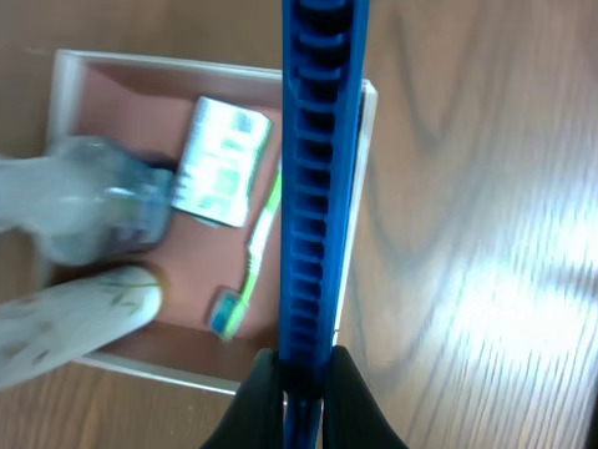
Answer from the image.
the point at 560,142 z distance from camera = 30.3 centimeters
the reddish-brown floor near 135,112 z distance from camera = 32.3 centimeters
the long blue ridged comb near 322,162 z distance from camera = 6.3 centimeters
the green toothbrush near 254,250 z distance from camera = 32.9 centimeters
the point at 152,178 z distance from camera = 28.5 centimeters
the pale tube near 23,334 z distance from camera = 18.0 centimeters
